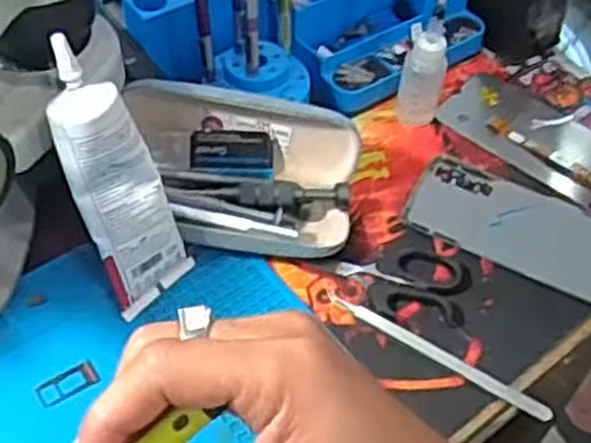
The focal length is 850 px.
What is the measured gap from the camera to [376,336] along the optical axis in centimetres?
51.6

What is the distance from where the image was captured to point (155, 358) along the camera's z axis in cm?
25.4

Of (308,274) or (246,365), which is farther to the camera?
(308,274)

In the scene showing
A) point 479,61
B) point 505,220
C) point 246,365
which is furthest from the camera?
point 479,61

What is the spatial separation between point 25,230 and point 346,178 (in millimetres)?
211

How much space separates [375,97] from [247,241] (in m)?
0.173

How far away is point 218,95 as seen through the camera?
1.724ft

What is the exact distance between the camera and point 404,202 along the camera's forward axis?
58.3 centimetres

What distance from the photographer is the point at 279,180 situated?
565mm

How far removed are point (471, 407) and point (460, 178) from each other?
6.80 inches

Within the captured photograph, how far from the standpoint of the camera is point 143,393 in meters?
0.255

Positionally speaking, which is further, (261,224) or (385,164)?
(385,164)

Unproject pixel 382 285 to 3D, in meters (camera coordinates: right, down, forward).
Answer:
(0.055, 0.041, 0.539)

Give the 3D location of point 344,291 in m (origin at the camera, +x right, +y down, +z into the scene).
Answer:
(0.031, 0.044, 0.536)

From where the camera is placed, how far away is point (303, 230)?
562 mm

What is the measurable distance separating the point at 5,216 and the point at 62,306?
71 millimetres

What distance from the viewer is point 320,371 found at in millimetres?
257

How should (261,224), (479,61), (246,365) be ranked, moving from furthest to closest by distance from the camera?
(479,61)
(261,224)
(246,365)

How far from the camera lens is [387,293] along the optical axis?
0.536 metres

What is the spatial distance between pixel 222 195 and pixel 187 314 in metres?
0.261

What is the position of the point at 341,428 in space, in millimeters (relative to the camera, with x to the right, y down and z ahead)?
(14, 62, 253)

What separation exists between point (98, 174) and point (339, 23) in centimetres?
27.2
